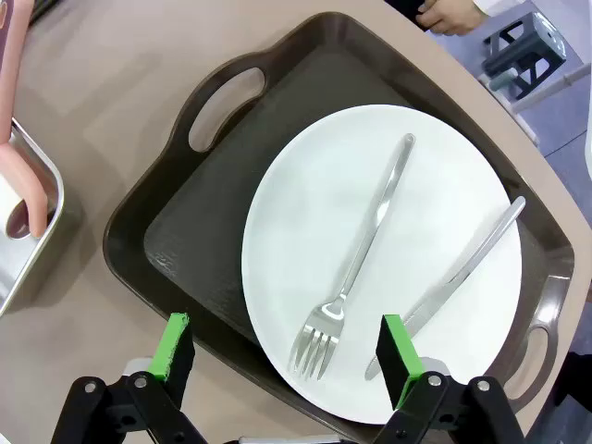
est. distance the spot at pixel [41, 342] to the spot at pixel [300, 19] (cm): 36.8
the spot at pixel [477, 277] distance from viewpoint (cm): 28.1
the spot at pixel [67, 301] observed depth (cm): 21.1
